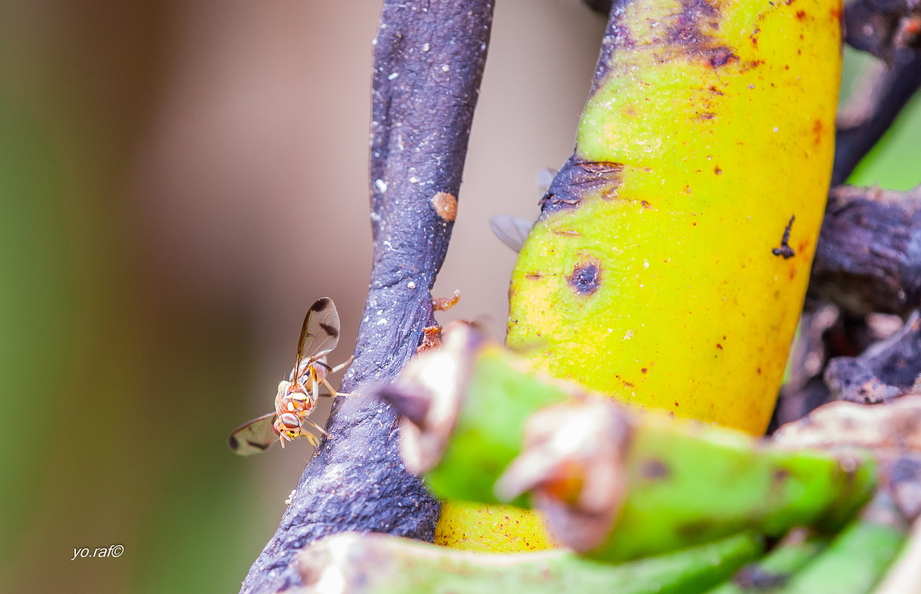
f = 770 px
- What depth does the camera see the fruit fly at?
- 56 millimeters
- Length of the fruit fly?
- 12 millimeters
